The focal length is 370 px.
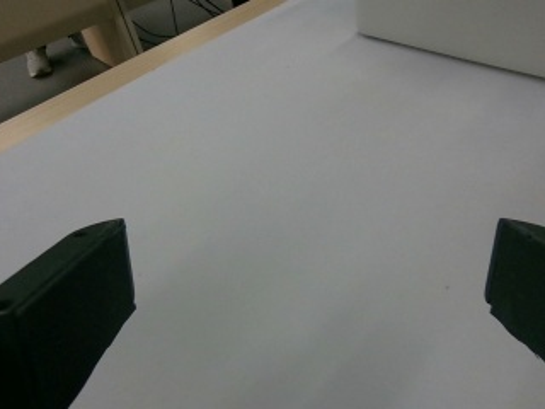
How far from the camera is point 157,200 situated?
0.268m

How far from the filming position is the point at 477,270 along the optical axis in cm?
20.2

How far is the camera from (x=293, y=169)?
0.274 metres

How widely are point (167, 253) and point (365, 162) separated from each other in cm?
15.2

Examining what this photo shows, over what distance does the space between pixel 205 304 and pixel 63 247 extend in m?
0.138

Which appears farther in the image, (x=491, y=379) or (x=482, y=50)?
(x=482, y=50)

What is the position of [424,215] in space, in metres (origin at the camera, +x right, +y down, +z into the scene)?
(0.096, 0.007, 0.231)

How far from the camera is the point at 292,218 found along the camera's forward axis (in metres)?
0.242

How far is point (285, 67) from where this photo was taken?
37.8 cm

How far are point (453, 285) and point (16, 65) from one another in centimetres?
262.6

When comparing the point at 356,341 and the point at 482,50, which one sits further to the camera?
the point at 482,50

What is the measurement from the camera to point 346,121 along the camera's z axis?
305mm

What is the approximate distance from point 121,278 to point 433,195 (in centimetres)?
21.2

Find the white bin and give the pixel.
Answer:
(506,40)

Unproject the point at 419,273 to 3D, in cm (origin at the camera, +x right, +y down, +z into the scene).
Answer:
(8.2, 3.9, 20.5)

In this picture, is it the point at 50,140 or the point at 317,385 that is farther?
the point at 50,140

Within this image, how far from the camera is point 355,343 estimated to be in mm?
183

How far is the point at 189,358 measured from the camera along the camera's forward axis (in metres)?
0.187
